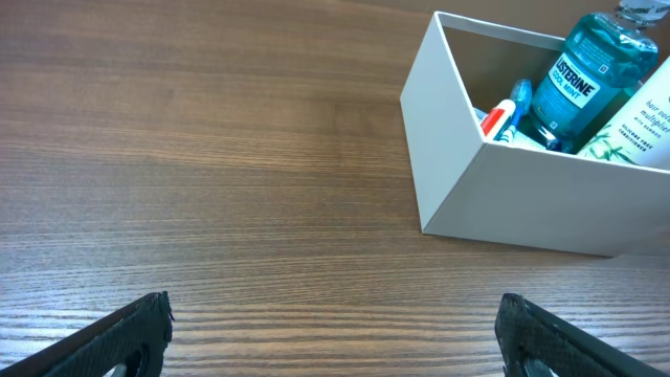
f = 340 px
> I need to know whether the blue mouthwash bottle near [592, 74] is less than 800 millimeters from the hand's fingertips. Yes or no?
yes
